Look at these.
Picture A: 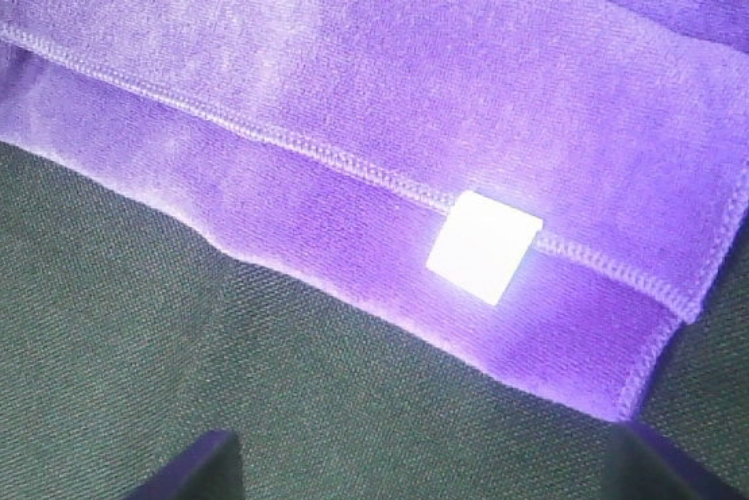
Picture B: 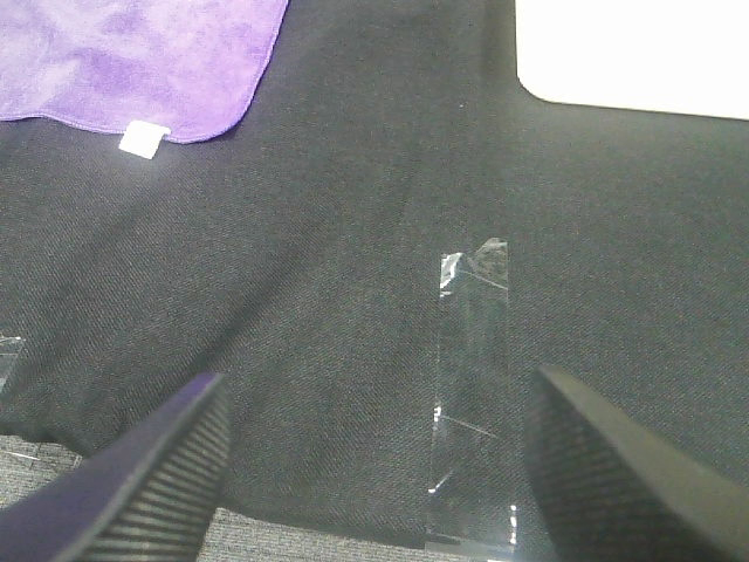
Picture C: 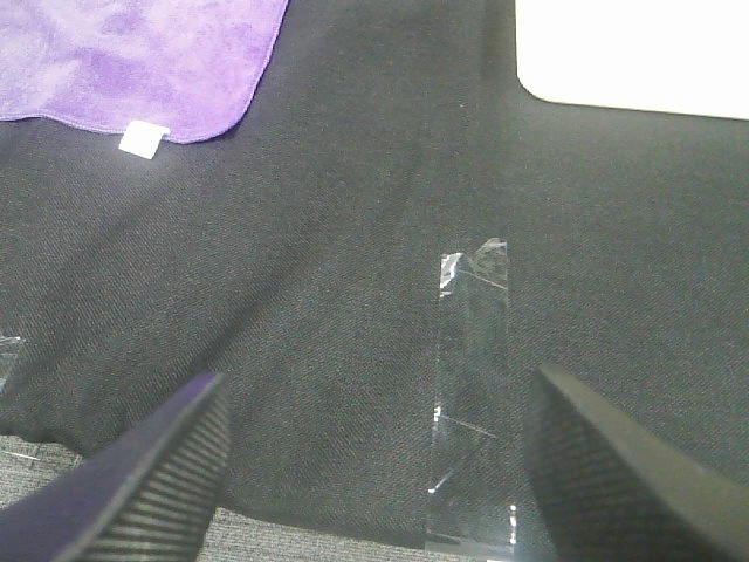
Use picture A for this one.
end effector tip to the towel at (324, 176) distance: 13.1 cm
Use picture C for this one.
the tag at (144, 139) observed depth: 45.1 cm
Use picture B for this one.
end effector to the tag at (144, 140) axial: 35.6 cm
